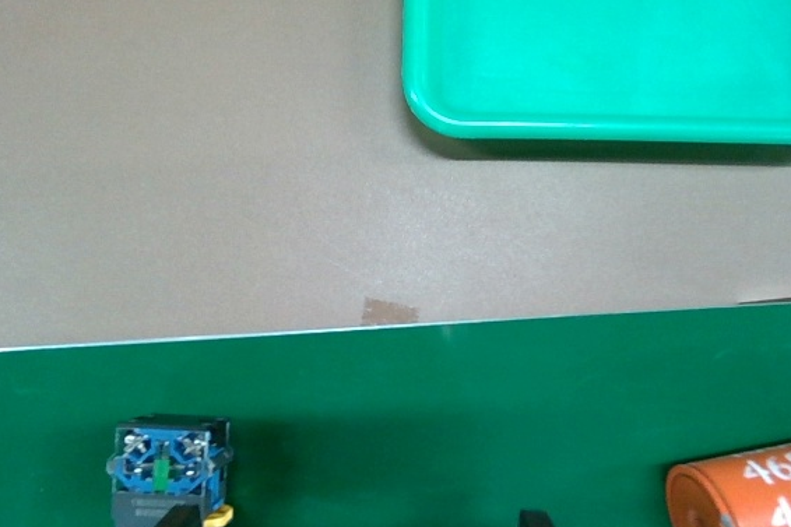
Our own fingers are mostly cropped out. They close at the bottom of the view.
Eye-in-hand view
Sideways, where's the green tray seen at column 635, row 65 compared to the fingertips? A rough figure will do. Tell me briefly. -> Close to 139 millimetres right.
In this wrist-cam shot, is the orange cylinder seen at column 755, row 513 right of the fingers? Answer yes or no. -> yes
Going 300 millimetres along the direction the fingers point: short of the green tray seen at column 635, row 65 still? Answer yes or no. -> no
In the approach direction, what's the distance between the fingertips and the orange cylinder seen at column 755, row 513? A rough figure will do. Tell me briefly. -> Roughly 22 millimetres.
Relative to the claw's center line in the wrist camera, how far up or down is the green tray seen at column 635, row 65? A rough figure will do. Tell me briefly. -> Just 185 millimetres up.
